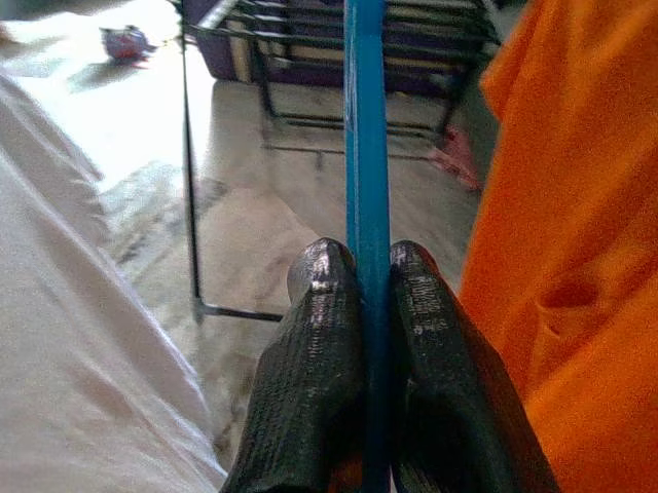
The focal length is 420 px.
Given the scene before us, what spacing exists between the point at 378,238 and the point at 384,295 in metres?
0.01

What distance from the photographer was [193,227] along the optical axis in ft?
2.64

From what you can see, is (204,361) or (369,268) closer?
(369,268)

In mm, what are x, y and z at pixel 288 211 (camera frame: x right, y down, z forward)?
(-109, -80, 1123)

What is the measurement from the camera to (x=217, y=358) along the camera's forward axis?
0.84 meters

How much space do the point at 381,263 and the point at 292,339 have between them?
27 millimetres

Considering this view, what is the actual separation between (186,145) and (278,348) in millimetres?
746

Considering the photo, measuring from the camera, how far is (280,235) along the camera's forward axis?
1.07 meters

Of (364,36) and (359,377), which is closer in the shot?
(359,377)

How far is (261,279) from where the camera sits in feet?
3.21

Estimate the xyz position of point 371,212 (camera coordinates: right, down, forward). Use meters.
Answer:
(0.009, -0.006, 0.090)

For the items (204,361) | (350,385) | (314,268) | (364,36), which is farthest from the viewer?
(204,361)

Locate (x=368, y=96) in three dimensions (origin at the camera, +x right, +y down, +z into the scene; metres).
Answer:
(0.010, -0.037, 0.105)

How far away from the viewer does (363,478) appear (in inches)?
2.59

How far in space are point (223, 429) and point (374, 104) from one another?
2.591ft

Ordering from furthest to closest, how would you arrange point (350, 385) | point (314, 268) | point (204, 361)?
point (204, 361)
point (314, 268)
point (350, 385)

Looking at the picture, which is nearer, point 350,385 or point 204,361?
point 350,385

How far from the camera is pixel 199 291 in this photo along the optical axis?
86.5 cm

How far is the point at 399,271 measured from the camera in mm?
79

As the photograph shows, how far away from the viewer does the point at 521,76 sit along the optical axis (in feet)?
0.93

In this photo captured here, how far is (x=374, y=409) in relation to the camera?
0.07m

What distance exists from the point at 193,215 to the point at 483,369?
0.80m

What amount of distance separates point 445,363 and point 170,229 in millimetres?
1081
